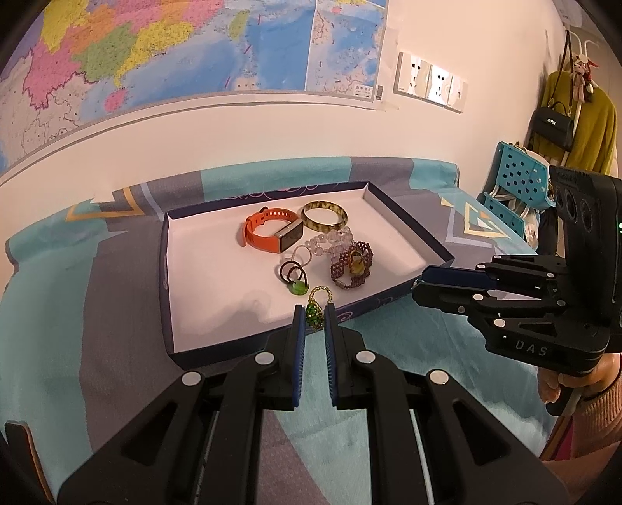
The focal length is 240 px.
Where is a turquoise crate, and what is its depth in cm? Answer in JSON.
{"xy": [508, 216], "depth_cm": 65.3}
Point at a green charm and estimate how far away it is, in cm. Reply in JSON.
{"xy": [299, 288], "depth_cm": 21.9}
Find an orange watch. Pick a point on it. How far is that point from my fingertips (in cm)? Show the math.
Where the fingertips would meet: at (312, 313), depth: about 13.1 cm
Orange watch: at (290, 234), depth: about 25.6 cm
Forward = object depth - fingertip depth = 25.6 - 13.1 = 12.5 cm
Right of the fingertips: about -2.3 cm
Down from the fingertips: about -5.3 cm
Total distance = sqrt(forward^2 + right^2 + down^2) = sqrt(12.5^2 + (-2.3)^2 + (-5.3)^2) = 13.8 cm
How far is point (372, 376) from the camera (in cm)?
6.9
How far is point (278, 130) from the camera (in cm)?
33.0
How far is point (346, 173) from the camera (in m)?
0.41
